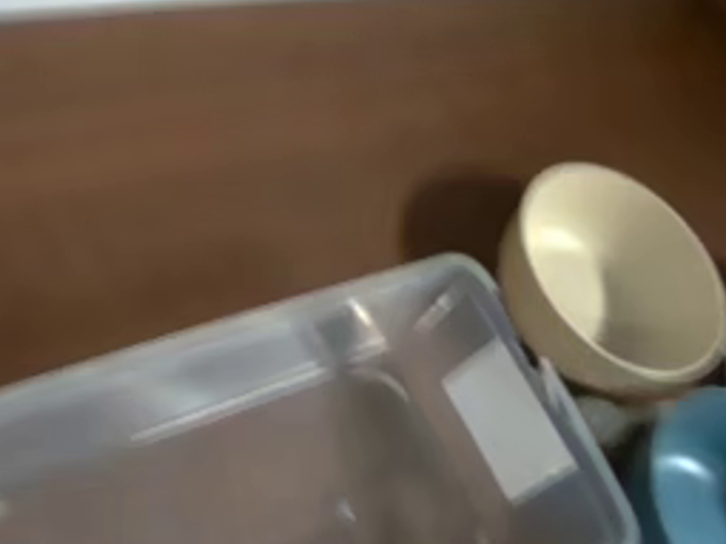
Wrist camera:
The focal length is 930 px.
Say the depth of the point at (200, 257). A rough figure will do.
0.57 m

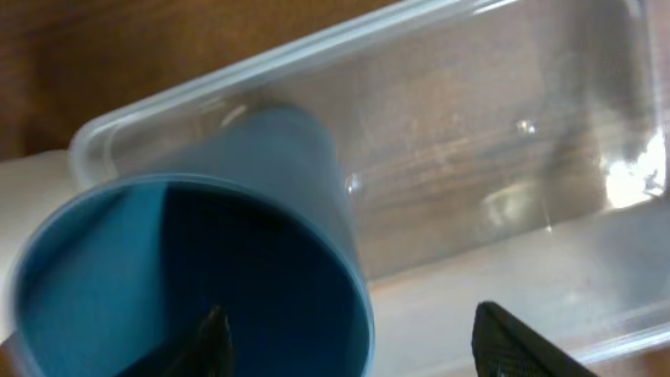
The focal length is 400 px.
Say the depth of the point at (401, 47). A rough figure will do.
0.24 m

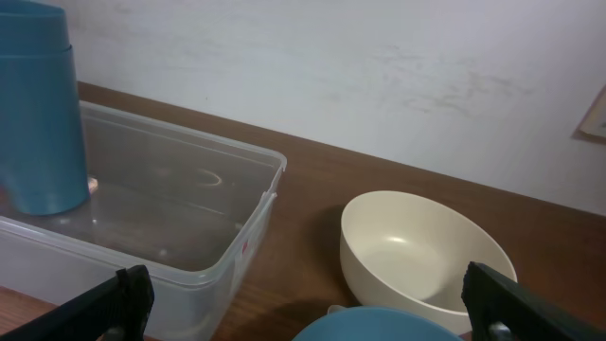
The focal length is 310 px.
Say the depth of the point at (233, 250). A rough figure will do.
0.21 m

